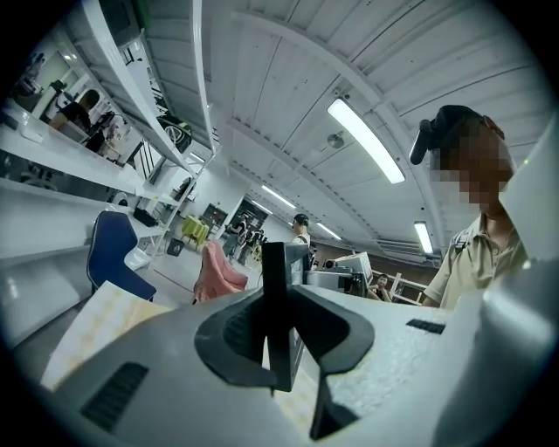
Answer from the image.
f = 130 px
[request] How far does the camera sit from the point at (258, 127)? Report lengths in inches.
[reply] 89 inches or so.
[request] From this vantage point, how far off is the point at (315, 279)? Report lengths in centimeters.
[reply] Maybe 18 centimeters.
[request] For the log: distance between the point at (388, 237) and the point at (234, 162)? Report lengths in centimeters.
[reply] They're about 565 centimeters apart.
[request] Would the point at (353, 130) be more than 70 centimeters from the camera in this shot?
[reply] Yes
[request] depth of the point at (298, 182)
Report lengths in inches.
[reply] I'd estimate 141 inches.
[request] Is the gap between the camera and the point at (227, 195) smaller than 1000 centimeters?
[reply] Yes
